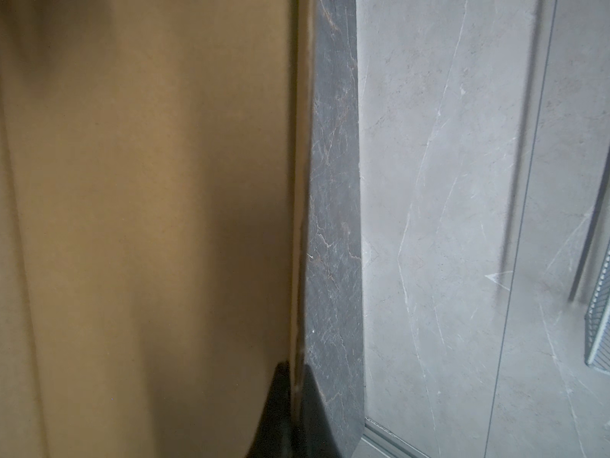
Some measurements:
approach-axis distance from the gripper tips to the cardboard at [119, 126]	3.9 centimeters
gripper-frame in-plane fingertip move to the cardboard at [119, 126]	left 6.8 centimeters, up 7.7 centimeters
